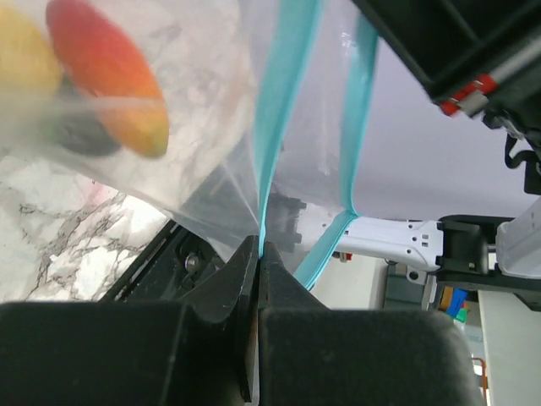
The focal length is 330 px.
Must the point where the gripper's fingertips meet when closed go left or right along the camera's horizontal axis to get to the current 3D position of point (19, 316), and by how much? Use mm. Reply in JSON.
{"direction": "left", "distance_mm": 19}

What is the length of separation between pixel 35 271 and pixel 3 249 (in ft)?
0.11

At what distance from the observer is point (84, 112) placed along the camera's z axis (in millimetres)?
292

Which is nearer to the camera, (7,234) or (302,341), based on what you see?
(302,341)

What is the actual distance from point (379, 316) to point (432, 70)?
14.1 centimetres

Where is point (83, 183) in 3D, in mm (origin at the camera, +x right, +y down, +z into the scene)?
(-186, -23, 322)

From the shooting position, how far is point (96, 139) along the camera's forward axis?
0.31 meters

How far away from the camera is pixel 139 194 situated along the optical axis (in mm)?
377

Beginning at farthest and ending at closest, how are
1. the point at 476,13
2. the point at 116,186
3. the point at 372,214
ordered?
the point at 372,214, the point at 116,186, the point at 476,13

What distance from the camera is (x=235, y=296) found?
0.08 metres

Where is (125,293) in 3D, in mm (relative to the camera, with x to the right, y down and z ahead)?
(-171, 101, 382)

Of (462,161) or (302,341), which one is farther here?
(462,161)

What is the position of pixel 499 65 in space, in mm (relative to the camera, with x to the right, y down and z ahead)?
(88, -55, 127)

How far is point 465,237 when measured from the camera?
42.7 centimetres

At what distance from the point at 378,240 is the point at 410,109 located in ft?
1.05

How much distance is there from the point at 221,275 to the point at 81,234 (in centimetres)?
28.5

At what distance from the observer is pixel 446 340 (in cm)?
3.1

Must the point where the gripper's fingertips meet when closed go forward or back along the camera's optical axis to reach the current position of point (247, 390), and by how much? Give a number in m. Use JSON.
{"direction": "back", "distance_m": 0.068}

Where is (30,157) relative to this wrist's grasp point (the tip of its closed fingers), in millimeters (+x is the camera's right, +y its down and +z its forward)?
(-198, -60, 126)

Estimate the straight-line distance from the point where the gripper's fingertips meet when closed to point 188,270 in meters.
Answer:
0.35

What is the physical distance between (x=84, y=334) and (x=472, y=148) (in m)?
0.75

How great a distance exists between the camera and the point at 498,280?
403mm

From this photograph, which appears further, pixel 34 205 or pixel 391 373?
pixel 34 205

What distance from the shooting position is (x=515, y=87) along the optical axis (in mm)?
130

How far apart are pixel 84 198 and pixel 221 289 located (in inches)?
11.58

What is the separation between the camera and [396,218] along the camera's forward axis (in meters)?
0.83

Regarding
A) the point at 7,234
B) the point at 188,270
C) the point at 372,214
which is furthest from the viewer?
the point at 372,214
